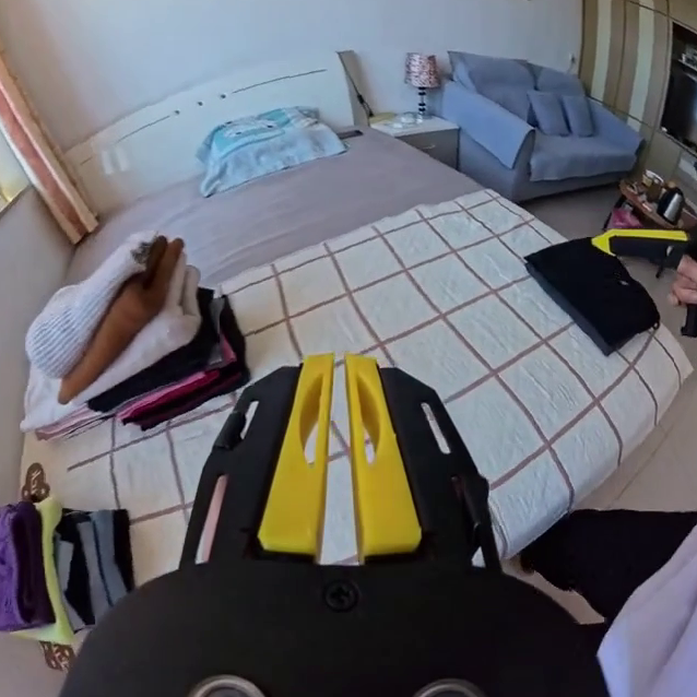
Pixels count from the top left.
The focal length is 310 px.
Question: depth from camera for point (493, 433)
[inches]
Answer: approx. 22.8 inches

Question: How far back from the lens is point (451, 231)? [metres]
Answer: approx. 0.973 metres

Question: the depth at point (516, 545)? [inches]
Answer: approx. 18.2 inches

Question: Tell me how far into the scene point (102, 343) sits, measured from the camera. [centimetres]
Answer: approx. 43.9 centimetres

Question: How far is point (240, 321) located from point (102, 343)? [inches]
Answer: approx. 16.5 inches

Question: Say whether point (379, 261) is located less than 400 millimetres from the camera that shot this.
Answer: no

